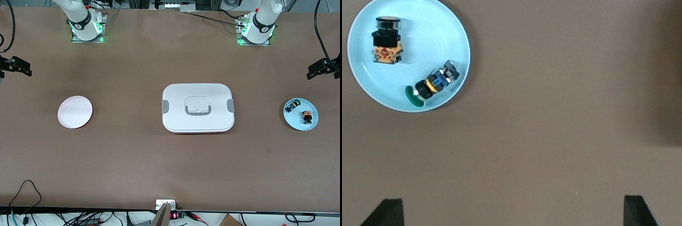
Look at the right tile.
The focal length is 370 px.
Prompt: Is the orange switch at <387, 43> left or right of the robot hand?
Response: left

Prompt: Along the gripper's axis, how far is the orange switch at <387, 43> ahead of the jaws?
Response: 38.9 centimeters

